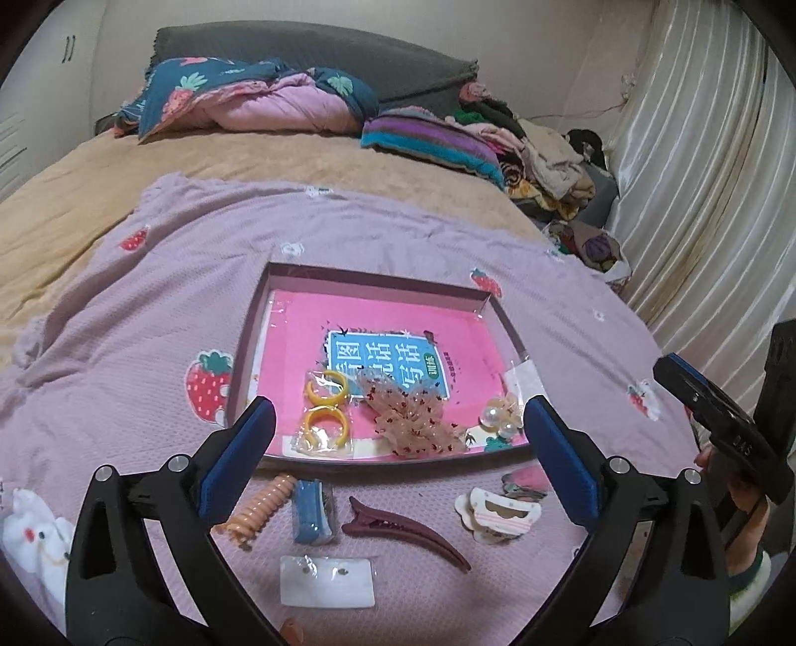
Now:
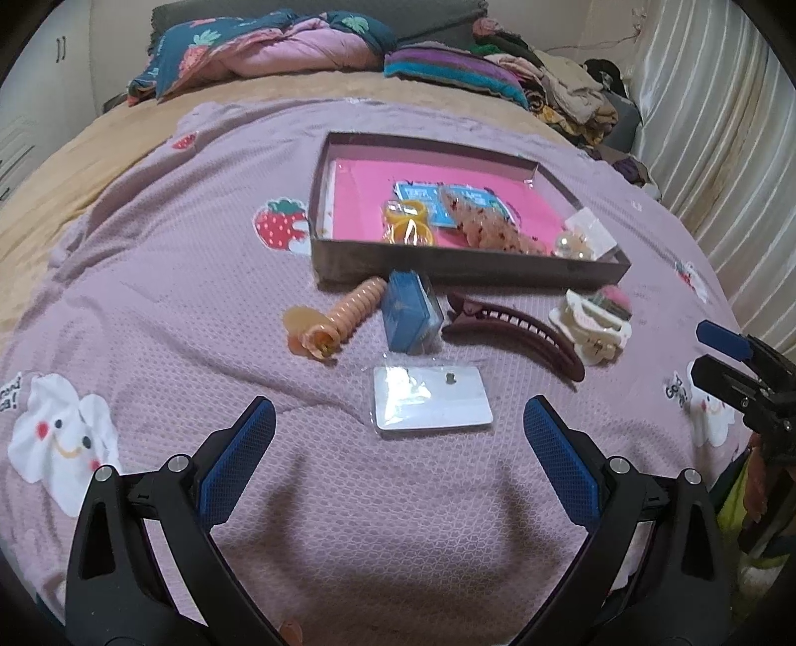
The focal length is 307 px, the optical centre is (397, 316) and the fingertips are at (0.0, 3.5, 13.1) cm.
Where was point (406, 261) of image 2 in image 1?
[312, 470]
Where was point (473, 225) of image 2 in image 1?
[389, 416]
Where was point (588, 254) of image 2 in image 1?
[516, 425]
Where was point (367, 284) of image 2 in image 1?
[278, 482]
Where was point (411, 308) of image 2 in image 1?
[307, 525]
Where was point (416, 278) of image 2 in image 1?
[318, 489]
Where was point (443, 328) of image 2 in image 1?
[342, 526]
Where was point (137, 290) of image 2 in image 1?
[87, 434]
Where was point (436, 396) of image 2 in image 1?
[330, 585]
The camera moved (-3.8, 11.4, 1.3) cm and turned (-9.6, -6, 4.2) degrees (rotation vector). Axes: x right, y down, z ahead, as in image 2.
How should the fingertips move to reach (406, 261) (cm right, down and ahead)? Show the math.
Match in image 1: (312, 470)
Lens distortion: too large to triangulate
Depth by eye ≈ 20.1 cm
Right of the camera = (x - centre x) × depth / focal length = (406 - 397) × 20.1 / 307 = 0.6 cm
Down from the camera = (y - centre y) × depth / focal length = (261 - 316) × 20.1 / 307 = -3.6 cm
From the fingertips = (right, down, depth) - fingertips = (0.6, -3.6, 20.1) - (0.0, 3.5, 13.1) = (0.6, -7.1, 7.0) cm
Between the fingers? no
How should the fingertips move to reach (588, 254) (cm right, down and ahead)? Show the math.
Match in image 1: (516, 425)
Lens distortion: too large to triangulate
Depth by eye ≈ 26.0 cm
Right of the camera ≈ 19.2 cm
Down from the camera ≈ -6.2 cm
From the fingertips = (right, down, depth) - fingertips = (19.2, -6.2, 26.0) - (0.0, 3.5, 13.1) = (19.2, -9.7, 12.9) cm
Between the fingers? no
